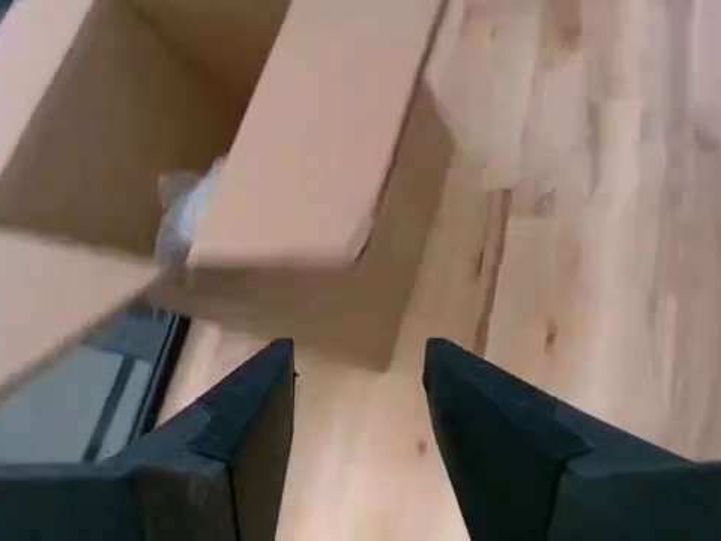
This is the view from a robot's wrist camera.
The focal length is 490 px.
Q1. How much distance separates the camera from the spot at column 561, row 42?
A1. 52.7 cm or so.

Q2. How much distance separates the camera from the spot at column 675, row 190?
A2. 42.7 cm or so.

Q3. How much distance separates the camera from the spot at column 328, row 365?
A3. 49.5 cm or so.

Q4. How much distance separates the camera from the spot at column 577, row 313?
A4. 42.1 cm or so.

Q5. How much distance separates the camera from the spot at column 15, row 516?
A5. 3.2 cm or so.

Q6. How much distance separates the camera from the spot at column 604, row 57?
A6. 50.0 cm or so.

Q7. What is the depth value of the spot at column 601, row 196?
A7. Roughly 45.0 cm.

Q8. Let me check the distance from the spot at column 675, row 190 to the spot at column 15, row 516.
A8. Estimated: 49.6 cm.

